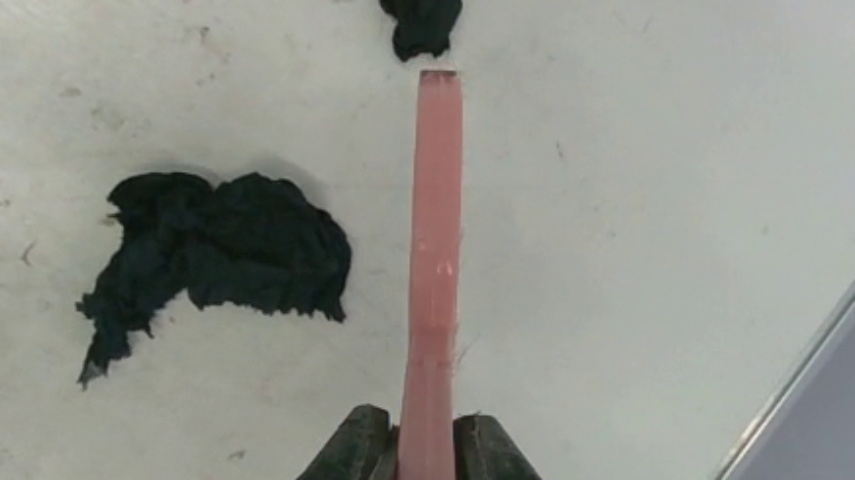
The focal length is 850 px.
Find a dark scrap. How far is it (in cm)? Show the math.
Position in the image: (234, 243)
Endpoints: (95, 284), (337, 223)
Apparent span = √((337 − 95)² + (284 − 223)²) = 250 px
Actual span ≈ 9.0 cm
Depth = focal length × actual span / apparent span = 850 × 9.0 / 250 = 30.6 cm
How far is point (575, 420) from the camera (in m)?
0.40
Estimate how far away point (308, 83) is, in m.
0.31
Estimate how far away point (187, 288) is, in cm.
31.5
